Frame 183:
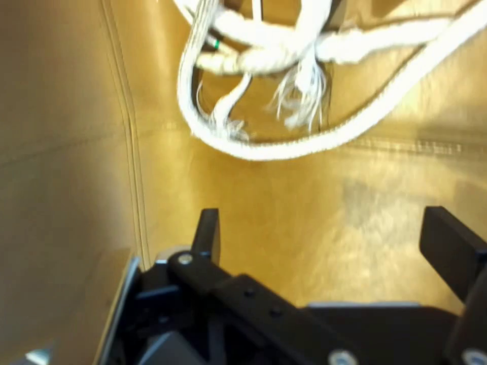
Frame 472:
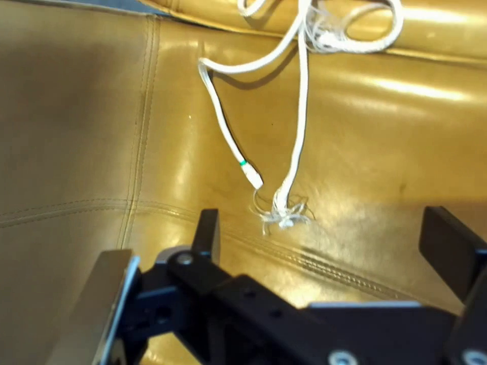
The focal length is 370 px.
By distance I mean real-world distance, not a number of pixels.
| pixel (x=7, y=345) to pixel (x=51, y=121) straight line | 234 millimeters |
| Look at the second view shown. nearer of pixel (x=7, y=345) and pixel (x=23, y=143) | Pixel (x=23, y=143) |
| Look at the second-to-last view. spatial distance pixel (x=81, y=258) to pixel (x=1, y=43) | 215 millimeters |
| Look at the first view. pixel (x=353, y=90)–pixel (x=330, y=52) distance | 34 millimeters |
